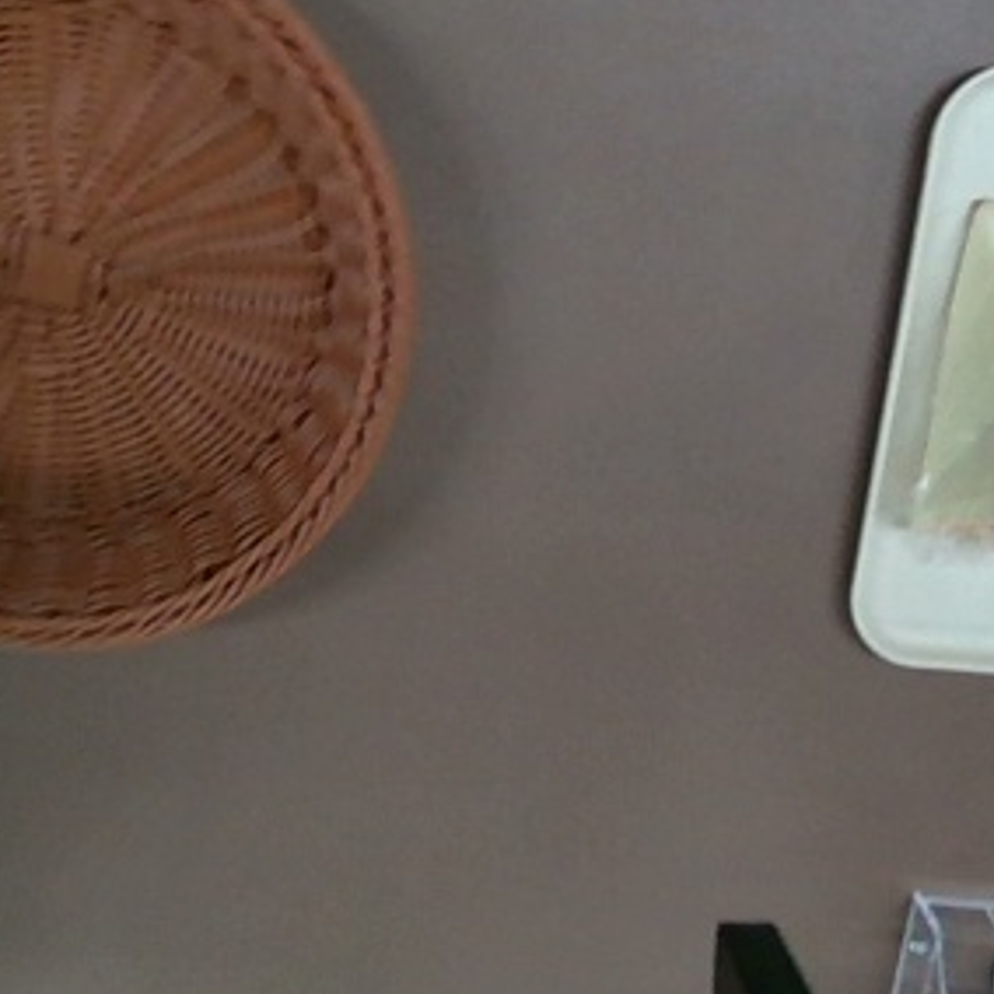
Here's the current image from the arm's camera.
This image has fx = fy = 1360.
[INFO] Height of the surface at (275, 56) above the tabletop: 2.2 inches.
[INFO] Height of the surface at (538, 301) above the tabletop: 0.0 inches.
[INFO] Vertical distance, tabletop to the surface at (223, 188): 0.7 inches.
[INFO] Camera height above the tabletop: 22.5 inches.
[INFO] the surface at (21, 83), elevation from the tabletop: 0.7 inches.
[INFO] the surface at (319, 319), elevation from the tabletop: 0.7 inches.
